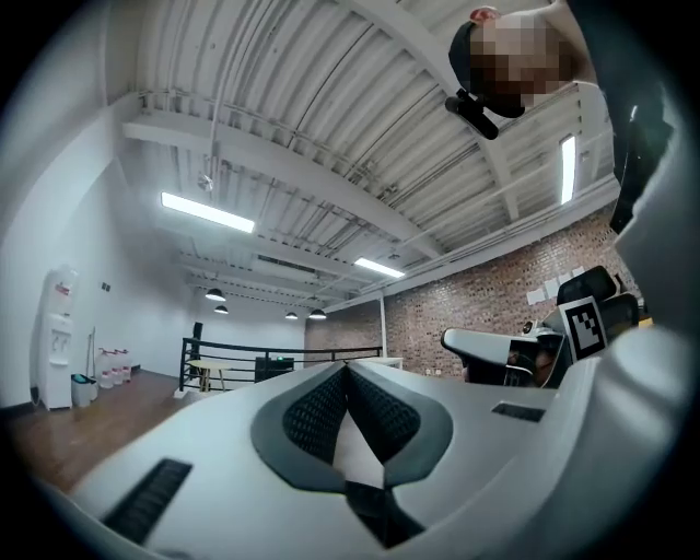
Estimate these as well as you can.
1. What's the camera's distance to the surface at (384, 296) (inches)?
186.2
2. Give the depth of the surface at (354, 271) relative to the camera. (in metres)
4.151
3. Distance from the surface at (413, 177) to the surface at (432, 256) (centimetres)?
175.7
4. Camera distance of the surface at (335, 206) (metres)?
2.367
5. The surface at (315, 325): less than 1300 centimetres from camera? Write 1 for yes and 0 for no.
1
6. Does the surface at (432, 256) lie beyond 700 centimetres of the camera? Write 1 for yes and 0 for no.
0
